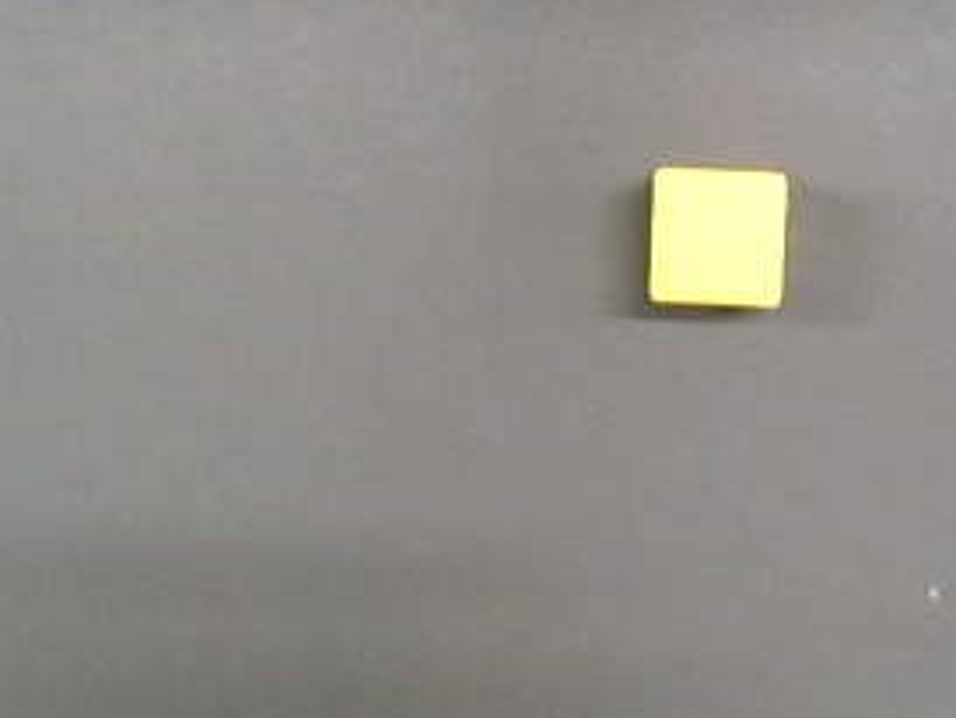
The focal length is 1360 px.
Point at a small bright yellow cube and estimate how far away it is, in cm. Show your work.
Position in the image: (719, 215)
Edges: (714, 307), (722, 171)
Apparent size = sqrt((722 - 714)**2 + (307 - 171)**2) = 136 px
Physical size ~ 5.1 cm
Distance = focal length * physical size / apparent size = 1360 * 5.1 / 136 = 51.0 cm
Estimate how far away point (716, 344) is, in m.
0.568
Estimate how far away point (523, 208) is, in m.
0.563
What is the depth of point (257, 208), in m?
0.566
